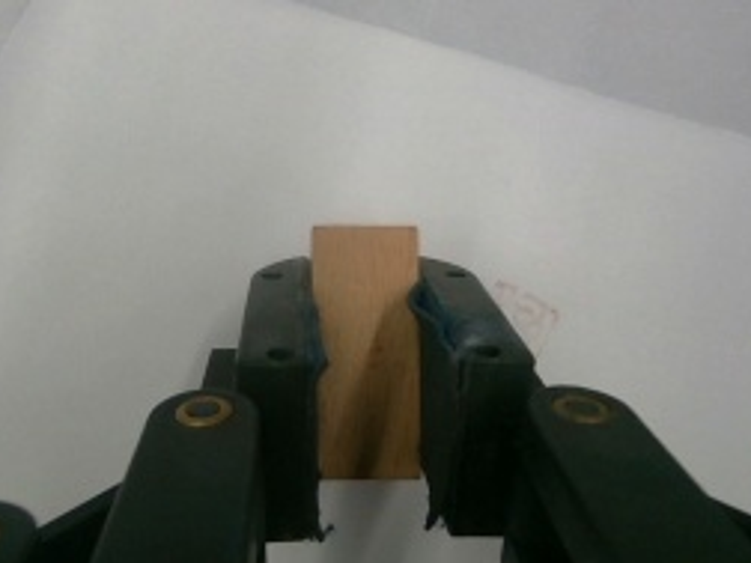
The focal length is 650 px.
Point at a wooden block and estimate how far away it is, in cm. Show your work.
Location: (362, 254)
Endpoints: (366, 227), (366, 478)
Span in pixels = 478 − 227 = 251 px
Actual span ≈ 3.9 cm
Depth = focal length × actual span ÷ span in pixels = 650 × 3.9 ÷ 251 = 10.1 cm
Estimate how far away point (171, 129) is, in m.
0.11
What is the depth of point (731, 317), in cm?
11.4
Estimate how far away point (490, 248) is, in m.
0.11
